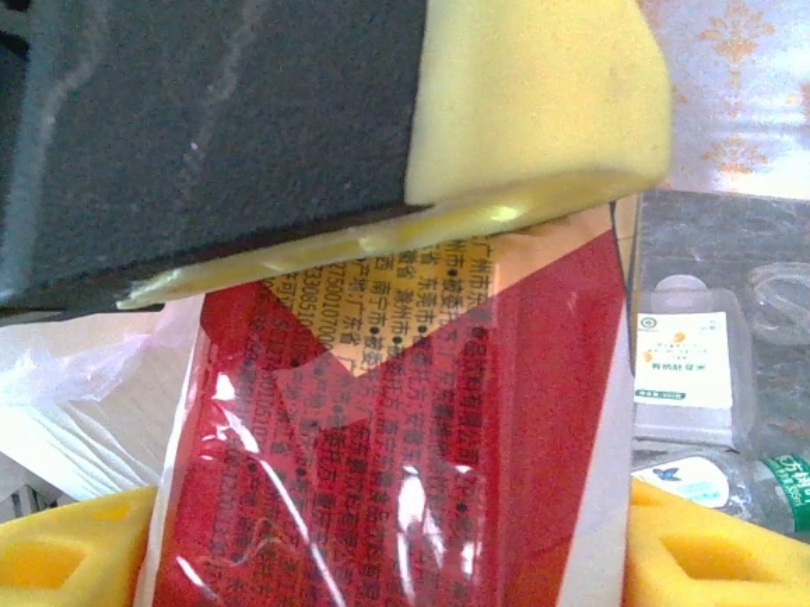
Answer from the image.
Operator: If the white-label bottle near (693, 358) were pulled directly toward the red-label bottle near (405, 458), would it move to the left or right in the image?
Robot: left
Operator: With sorted(objs, key=lambda o: -o.x), would the white-label bottle near (693, 358) appear after or before a detection at the image's centre column?
Robot: before
Operator: Should the photographer's focus distance for the white-label bottle near (693, 358) be set farther or nearer compared with that for the red-label bottle near (405, 458)?
Robot: farther
